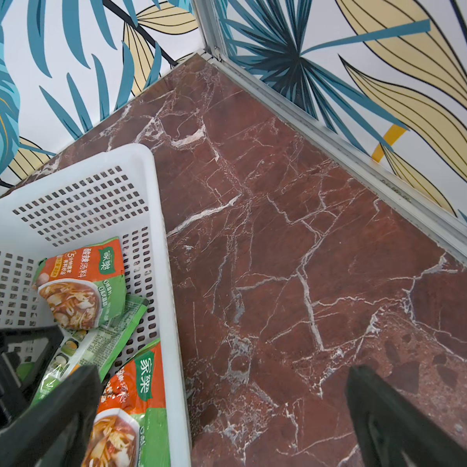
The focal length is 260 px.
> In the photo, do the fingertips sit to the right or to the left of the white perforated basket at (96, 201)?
Right
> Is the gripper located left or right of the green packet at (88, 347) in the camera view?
Right
